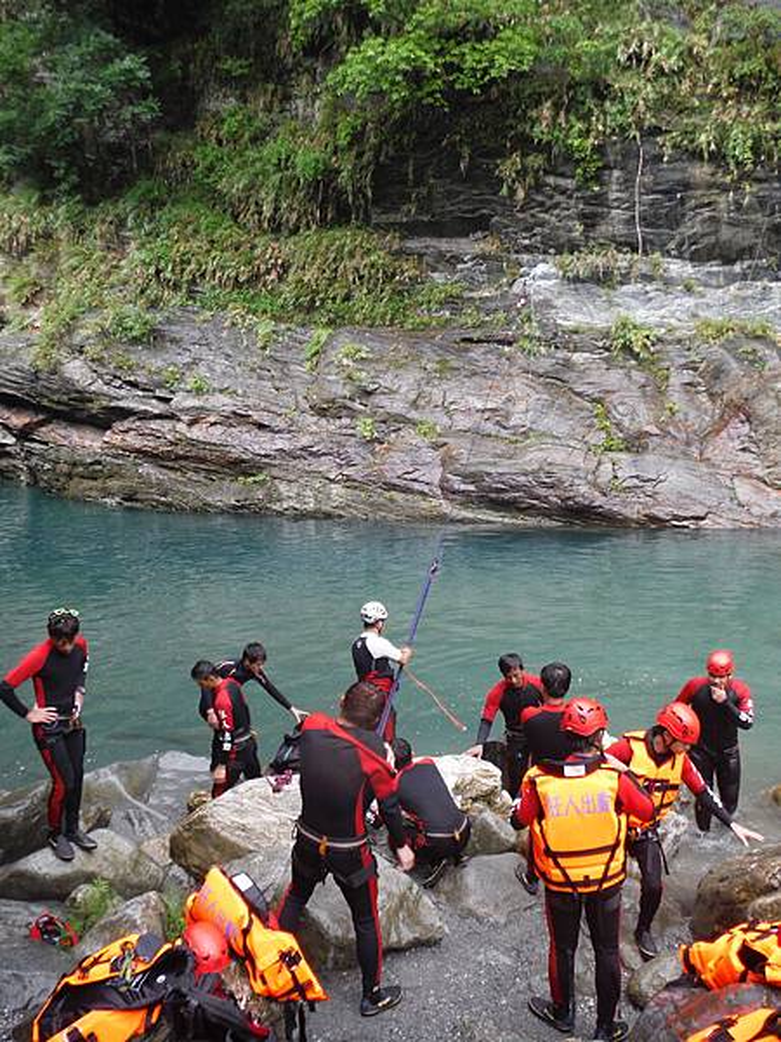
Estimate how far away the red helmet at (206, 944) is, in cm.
367.2
